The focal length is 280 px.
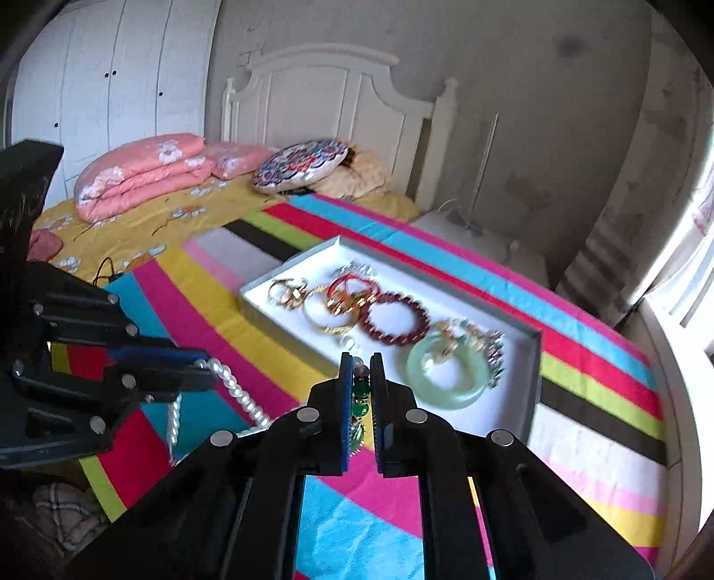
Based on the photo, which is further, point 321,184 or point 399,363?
point 321,184

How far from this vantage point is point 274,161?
93.7 centimetres

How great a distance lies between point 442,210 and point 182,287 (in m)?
0.977

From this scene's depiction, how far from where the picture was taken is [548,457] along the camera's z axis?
17.6cm

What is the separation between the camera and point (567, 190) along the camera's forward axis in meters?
0.758

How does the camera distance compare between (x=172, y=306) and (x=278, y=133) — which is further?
(x=278, y=133)

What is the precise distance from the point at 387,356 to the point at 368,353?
0.71 inches

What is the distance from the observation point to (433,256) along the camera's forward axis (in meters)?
0.430

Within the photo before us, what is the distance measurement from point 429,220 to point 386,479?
36.10 inches

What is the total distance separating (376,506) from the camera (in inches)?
5.81

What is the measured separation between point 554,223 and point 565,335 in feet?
2.541

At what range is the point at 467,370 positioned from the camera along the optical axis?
249 millimetres

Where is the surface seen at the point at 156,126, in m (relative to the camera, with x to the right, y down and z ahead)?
(-1.543, -1.288, 1.360)

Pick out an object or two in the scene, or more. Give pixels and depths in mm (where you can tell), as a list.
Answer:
- dark red bead bracelet (395,319)
- pale green bangle (446,379)
- white headboard (330,94): 1049 mm
- shallow white tray (531,357): 257 mm
- round patterned cushion (299,165): 834 mm
- yellow flowered sheet (147,228): 707 mm

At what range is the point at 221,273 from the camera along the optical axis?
321 millimetres

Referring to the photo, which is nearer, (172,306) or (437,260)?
(172,306)

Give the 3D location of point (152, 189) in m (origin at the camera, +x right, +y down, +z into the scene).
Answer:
(-0.893, -0.456, 0.872)

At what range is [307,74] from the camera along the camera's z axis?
1042 mm
